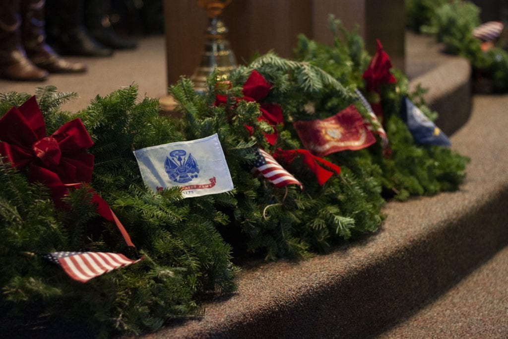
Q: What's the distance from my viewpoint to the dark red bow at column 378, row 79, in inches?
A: ~85.8 inches
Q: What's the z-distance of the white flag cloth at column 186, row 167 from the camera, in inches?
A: ~68.3 inches
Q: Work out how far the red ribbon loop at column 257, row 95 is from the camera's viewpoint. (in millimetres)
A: ~1892 millimetres
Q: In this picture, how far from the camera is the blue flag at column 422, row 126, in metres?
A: ~2.218 metres
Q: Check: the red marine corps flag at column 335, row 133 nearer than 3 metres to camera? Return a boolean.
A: true
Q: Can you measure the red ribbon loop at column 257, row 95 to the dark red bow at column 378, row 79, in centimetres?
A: ~38.8 centimetres
